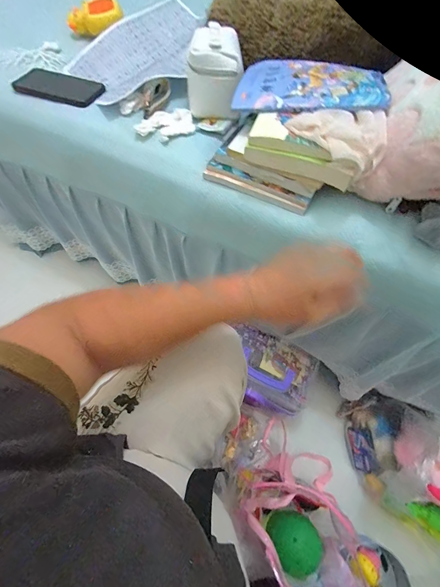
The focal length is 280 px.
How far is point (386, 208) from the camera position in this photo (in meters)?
0.40

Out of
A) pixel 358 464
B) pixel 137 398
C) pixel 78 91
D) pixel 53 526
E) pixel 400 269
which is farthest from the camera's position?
pixel 358 464

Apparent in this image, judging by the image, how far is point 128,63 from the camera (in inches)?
22.75

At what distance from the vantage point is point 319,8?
484 mm

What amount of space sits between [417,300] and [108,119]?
0.61m

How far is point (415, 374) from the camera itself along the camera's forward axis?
1.714ft

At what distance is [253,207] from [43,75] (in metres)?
0.52

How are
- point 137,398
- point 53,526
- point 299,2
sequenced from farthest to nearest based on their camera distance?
point 299,2 > point 137,398 > point 53,526

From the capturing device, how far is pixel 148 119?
494mm

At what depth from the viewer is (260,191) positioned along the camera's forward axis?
433 millimetres

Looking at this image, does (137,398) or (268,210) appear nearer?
(137,398)

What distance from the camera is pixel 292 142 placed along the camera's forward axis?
14.35 inches

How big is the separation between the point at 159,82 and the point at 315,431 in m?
0.89

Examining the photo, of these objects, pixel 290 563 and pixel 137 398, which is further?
pixel 290 563

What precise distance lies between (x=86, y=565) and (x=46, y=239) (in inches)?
38.79

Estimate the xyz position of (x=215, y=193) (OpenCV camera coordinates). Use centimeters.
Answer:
(-0.8, -16.8, 46.8)

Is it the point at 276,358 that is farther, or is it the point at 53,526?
the point at 276,358

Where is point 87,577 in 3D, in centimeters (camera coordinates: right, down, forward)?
(-10.4, 22.4, 22.0)

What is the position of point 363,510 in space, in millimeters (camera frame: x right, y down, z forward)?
(328, 496, 639)

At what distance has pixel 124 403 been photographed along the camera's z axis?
14.01 inches

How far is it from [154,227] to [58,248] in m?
0.61

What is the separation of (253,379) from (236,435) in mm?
153

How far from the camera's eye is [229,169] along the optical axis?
17.14 inches
